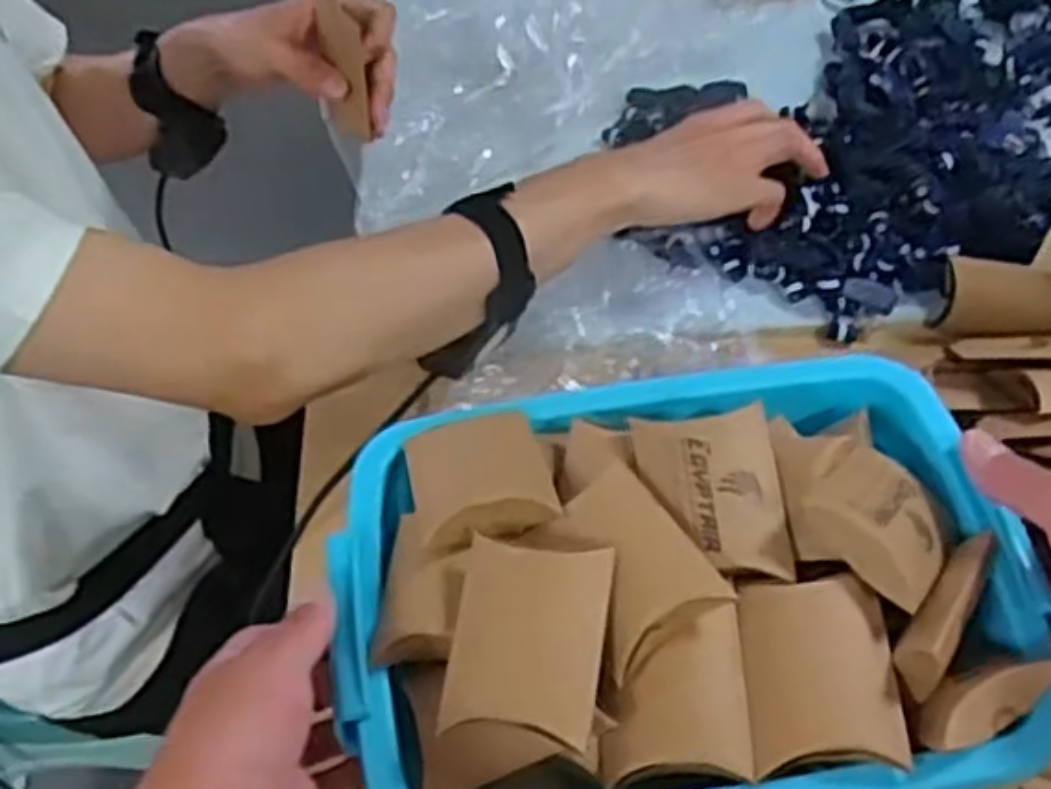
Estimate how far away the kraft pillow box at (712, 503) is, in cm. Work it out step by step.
Edges: (752, 403), (788, 581)
Real size ≈ 7.2 cm
Size in pixels = sqrt((788 - 752)^2 + (581 - 403)^2) = 182 px
Focal length ≈ 1120 px
Distance from the camera = focal length * real size / size in pixels = 1120 * 7.2 / 182 = 44.3 cm
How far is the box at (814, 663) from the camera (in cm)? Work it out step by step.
Edges: (819, 579), (839, 759)
Real size ≈ 6.7 cm
Size in pixels = sqrt((839 - 819)^2 + (759 - 579)^2) = 181 px
Distance from the camera = focal length * real size / size in pixels = 1120 * 6.7 / 181 = 41.5 cm
